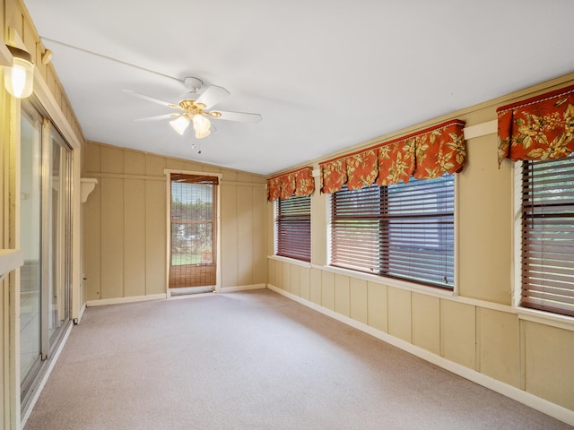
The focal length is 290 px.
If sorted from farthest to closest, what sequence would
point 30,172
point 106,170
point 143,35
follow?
point 106,170, point 30,172, point 143,35

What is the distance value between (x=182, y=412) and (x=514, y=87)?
3241 mm

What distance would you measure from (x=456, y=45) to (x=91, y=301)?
5348mm

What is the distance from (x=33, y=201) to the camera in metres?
2.38

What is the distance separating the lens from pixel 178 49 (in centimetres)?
193

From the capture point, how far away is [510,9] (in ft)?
4.56

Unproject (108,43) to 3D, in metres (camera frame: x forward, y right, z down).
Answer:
(1.94, -1.18, -1.13)

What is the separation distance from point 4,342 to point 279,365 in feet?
6.33

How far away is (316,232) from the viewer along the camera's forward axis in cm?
432

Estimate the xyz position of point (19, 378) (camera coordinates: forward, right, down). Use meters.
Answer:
(1.71, -1.55, 0.95)

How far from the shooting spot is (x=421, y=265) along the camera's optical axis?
2.88 m

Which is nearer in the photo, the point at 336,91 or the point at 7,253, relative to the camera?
the point at 7,253

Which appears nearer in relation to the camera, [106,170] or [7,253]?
[7,253]

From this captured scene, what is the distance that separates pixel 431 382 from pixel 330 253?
2.00m

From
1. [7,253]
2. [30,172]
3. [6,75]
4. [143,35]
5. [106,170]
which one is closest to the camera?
[7,253]

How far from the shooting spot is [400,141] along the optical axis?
297cm

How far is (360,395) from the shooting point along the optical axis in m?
2.20

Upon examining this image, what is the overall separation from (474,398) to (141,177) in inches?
197

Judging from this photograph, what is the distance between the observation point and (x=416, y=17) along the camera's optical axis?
1.49 meters

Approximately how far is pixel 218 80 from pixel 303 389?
8.22 feet

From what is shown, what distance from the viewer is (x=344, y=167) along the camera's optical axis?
3.69 metres

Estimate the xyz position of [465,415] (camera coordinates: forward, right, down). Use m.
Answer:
(1.97, 1.20, 1.35)
